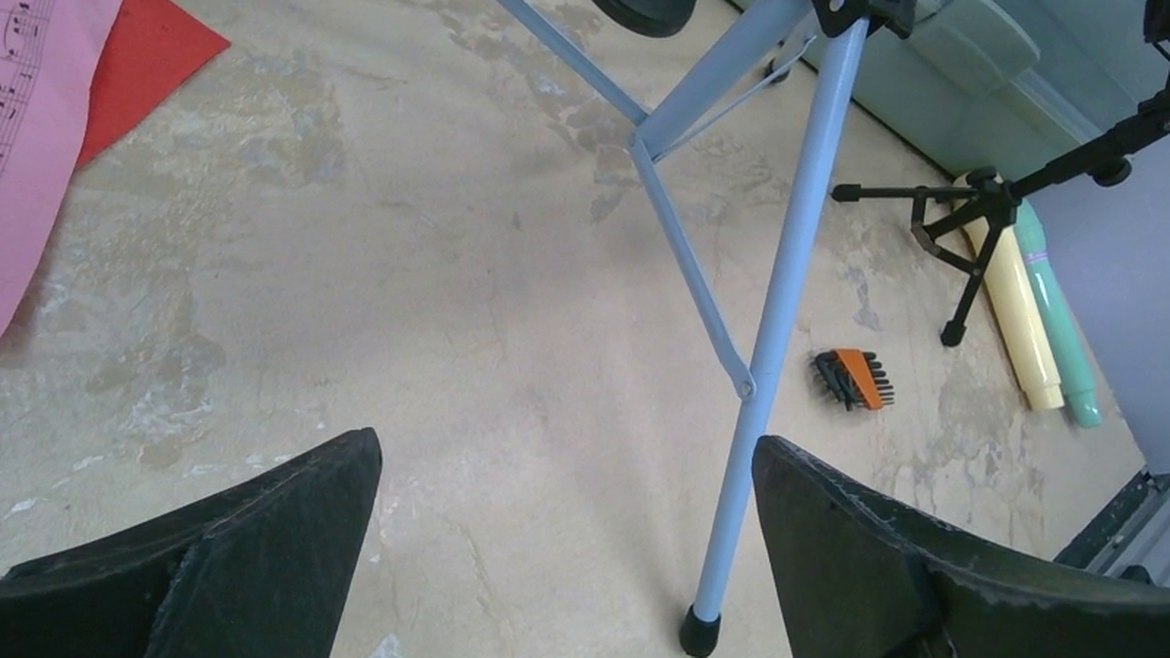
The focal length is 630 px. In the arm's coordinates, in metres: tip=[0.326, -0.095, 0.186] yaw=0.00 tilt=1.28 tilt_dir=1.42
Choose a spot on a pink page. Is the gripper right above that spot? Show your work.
Pink page: at (38, 28)
Spot straight below the gripper: (406, 525)
Error right in the picture ≈ -0.188 m
Error up in the picture ≈ 0.196 m
Picture right, in the arm's axes = (cos(yaw), sin(yaw)) = (cos(0.00), sin(0.00)) = (1.000, 0.000)
Picture up, in the arm's axes = (-sin(yaw), cos(yaw)) = (0.000, 1.000)
Move = error right × picture right + error up × picture up = -0.188 × (1.000, 0.000) + 0.196 × (0.000, 1.000) = (-0.188, 0.196) m
New position = tip + move = (0.326, -0.095) + (-0.188, 0.196) = (0.138, 0.101) m
Length of the move = √((-0.188)² + 0.196²) = 0.272 m
Lined up (within 0.02 m)? 0.272 ≥ 0.02, so no
